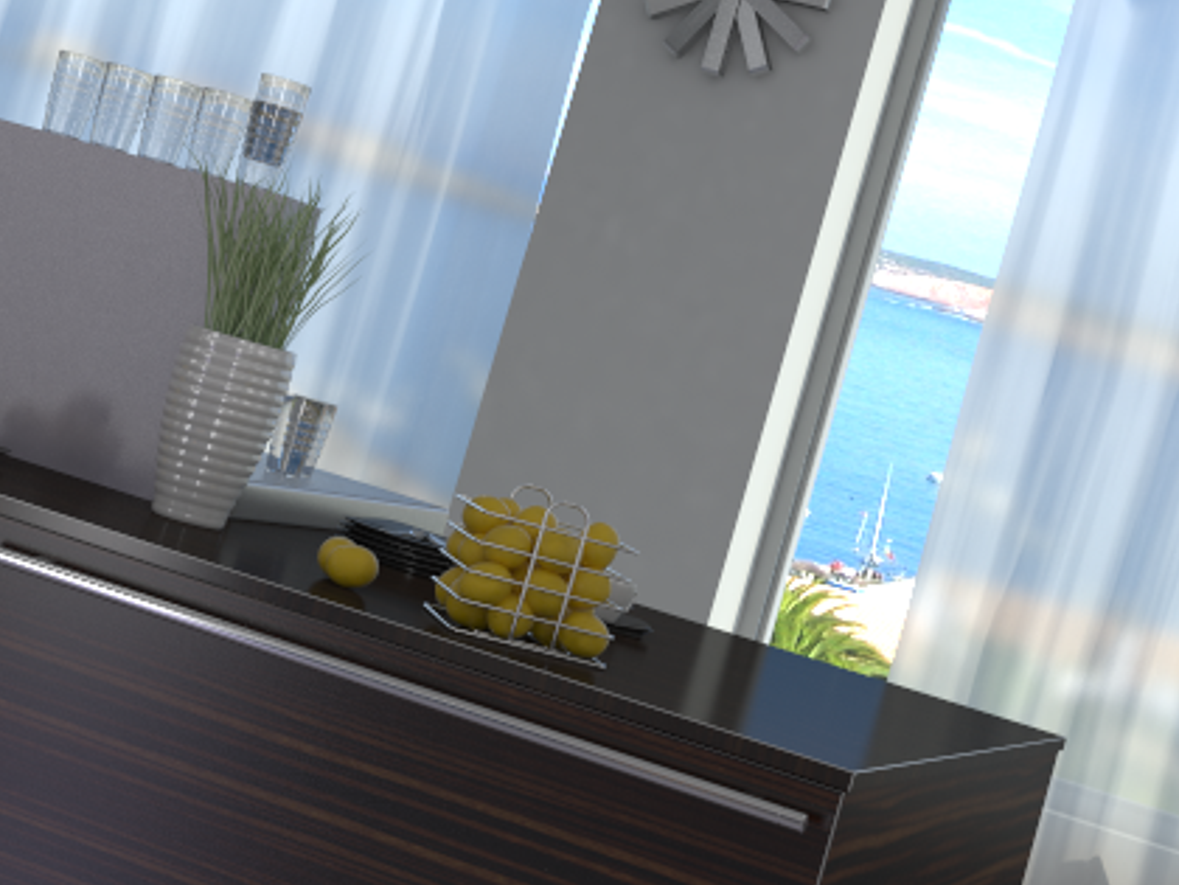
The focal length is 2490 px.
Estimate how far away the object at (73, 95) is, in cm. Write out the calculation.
Opposite edges: (86, 55), (65, 135)
True size ≈ 11.9 cm
Apparent size = √((86 - 65)² + (135 - 55)²) = 83 px
Depth = focal length × true size / apparent size = 2490 × 11.9 / 83 = 357.0 cm
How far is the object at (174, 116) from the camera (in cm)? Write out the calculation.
Opposite edges: (180, 79), (158, 160)
True size ≈ 11.9 cm
Apparent size = √((180 - 158)² + (160 - 79)²) = 84 px
Depth = focal length × true size / apparent size = 2490 × 11.9 / 84 = 352.8 cm
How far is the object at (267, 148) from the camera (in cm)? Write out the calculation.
Opposite edges: (279, 103), (255, 184)
True size ≈ 11.8 cm
Apparent size = √((279 - 255)² + (184 - 103)²) = 84 px
Depth = focal length × true size / apparent size = 2490 × 11.8 / 84 = 349.8 cm
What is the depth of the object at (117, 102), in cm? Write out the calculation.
Opposite edges: (130, 66), (111, 148)
True size ≈ 11.9 cm
Apparent size = √((130 - 111)² + (148 - 66)²) = 84 px
Depth = focal length × true size / apparent size = 2490 × 11.9 / 84 = 352.8 cm
